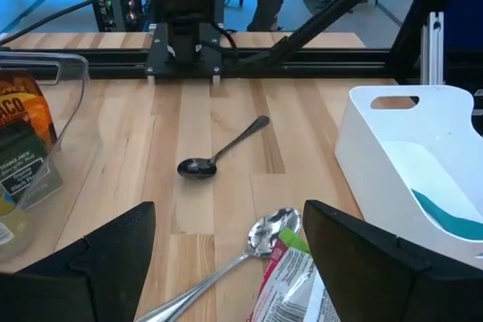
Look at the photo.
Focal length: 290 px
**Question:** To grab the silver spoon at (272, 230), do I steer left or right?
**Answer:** Right

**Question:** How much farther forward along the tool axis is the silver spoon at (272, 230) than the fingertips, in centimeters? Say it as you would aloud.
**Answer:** Fourteen centimetres

